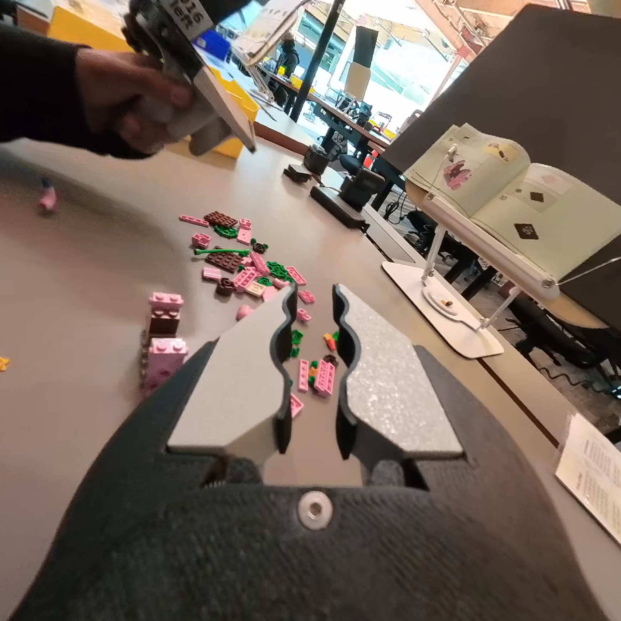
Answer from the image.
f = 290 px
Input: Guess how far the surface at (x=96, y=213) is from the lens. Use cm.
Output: Around 27.9 cm
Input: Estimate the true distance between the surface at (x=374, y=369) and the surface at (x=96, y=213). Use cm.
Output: Around 31.5 cm
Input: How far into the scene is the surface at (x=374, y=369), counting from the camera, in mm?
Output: Around 83 mm
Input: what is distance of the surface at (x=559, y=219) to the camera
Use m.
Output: Around 0.339 m
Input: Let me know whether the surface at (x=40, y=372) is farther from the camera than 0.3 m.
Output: No
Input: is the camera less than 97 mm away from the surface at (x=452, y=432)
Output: Yes
